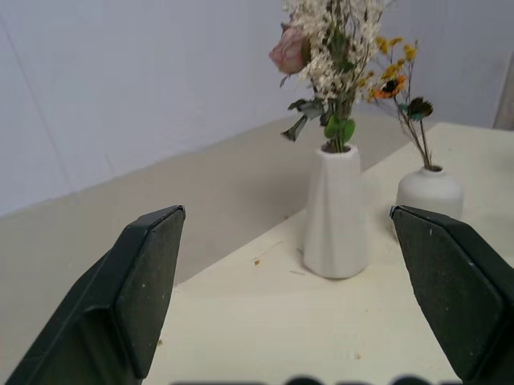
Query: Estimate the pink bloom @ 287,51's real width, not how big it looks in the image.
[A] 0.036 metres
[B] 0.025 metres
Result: [A] 0.036 metres
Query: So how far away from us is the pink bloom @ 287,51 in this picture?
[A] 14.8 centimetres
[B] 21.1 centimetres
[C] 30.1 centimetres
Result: [C] 30.1 centimetres
